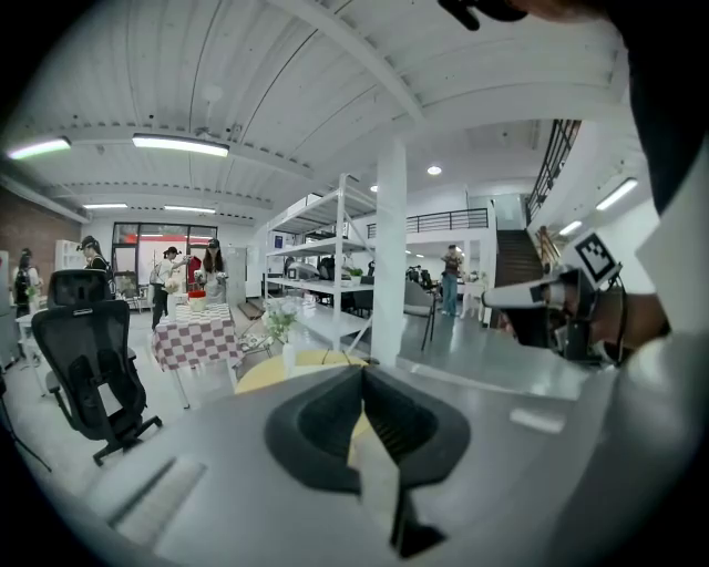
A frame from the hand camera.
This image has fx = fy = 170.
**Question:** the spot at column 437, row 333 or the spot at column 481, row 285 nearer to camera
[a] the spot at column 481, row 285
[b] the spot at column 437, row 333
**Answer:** [b]

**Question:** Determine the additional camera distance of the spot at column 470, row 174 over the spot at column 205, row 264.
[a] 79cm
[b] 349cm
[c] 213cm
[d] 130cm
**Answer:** [b]

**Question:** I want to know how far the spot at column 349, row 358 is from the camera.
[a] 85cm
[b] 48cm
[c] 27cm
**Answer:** [a]

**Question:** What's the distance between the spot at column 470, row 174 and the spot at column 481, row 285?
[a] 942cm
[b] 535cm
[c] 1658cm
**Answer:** [b]

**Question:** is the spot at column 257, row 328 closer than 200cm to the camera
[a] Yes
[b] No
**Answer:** [b]

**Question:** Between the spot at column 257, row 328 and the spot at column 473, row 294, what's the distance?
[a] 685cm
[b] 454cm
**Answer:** [b]

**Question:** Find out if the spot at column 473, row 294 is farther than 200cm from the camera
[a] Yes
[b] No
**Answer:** [a]

